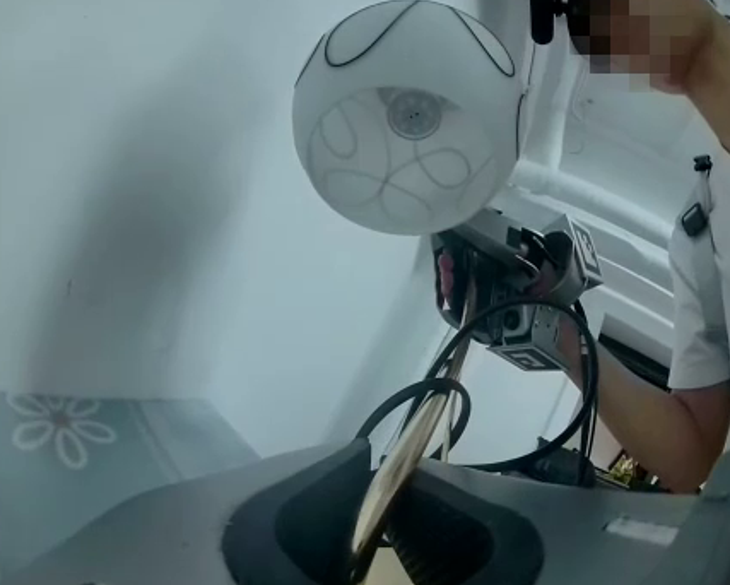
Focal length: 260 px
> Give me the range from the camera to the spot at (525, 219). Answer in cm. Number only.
127
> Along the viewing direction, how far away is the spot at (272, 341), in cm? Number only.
66
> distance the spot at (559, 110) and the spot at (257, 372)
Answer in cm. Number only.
211
